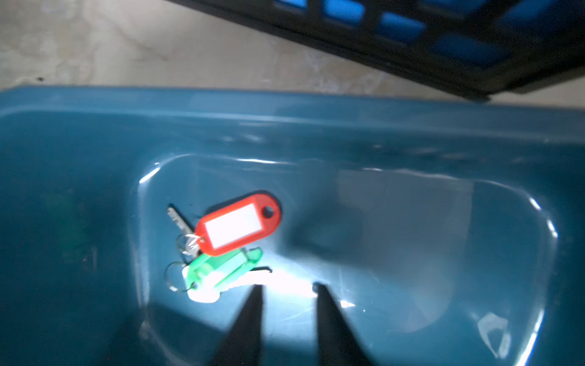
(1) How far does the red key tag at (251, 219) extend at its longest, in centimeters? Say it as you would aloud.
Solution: five centimetres
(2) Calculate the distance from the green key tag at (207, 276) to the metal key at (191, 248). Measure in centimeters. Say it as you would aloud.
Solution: two centimetres
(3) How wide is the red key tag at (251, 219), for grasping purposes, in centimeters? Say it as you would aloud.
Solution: two centimetres
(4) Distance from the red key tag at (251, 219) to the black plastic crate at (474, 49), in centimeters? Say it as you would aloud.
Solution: eleven centimetres
